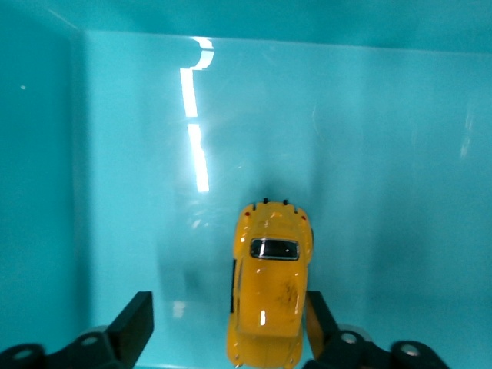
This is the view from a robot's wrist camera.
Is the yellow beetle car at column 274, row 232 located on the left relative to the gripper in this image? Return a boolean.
false

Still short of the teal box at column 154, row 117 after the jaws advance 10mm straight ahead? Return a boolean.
true

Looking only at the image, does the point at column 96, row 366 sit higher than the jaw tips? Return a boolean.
false

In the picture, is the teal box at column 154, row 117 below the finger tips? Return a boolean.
false

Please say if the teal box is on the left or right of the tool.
left

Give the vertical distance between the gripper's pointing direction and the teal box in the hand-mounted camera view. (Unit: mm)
104mm up

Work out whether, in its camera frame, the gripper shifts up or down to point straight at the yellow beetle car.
up

